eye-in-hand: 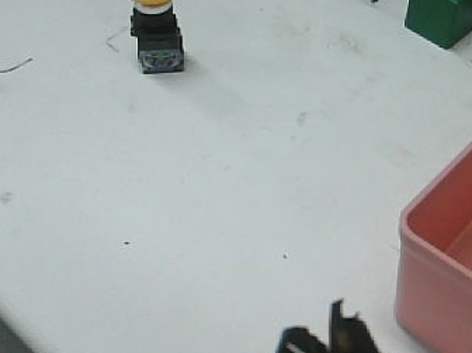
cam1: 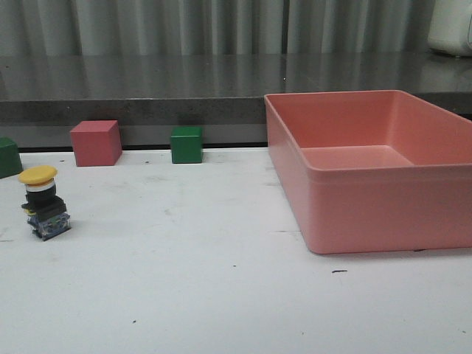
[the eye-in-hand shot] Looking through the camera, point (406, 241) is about 36 cm away.
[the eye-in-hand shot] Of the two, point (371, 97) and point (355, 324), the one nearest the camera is point (355, 324).
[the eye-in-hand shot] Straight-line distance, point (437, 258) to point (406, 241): 2 cm.
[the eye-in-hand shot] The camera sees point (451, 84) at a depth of 57 cm.
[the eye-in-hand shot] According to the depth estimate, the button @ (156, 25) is 55 cm from the camera.
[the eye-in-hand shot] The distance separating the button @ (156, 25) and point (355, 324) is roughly 48 cm.
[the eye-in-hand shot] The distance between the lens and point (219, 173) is 52 cm.
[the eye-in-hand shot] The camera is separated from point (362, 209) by 49 cm.
